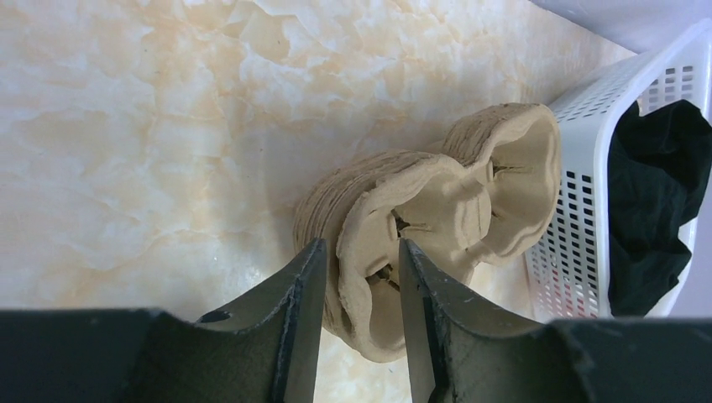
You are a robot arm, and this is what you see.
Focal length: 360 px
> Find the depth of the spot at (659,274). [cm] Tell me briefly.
Close to 29.3 cm.
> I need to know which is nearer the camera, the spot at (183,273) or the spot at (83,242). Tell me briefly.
The spot at (83,242) sits closer.
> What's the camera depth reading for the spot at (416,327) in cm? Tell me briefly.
The camera is 9.7 cm from the spot at (416,327).
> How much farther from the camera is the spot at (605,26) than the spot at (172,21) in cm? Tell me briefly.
by 24.2 cm
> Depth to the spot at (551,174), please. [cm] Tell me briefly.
Roughly 25.3 cm from the viewpoint.
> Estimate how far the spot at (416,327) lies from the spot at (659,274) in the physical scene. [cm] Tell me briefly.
roughly 30.3 cm
